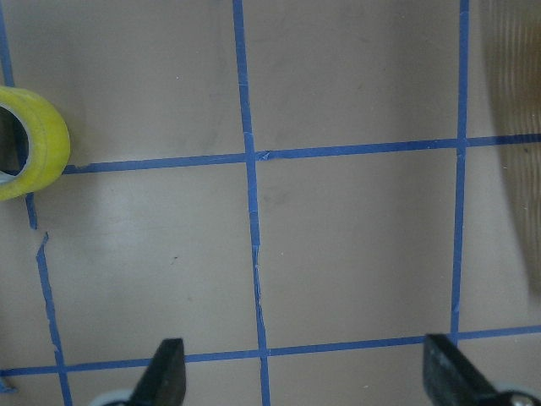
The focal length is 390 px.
Q1. Where in the image do you see any tape, and how far from the camera (in m)? Not visible? Then just say 'missing'.
A1. x=40, y=144, 0.371 m

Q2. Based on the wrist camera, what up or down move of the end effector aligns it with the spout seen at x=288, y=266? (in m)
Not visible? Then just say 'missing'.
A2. missing

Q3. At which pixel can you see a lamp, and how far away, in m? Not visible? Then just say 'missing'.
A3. missing

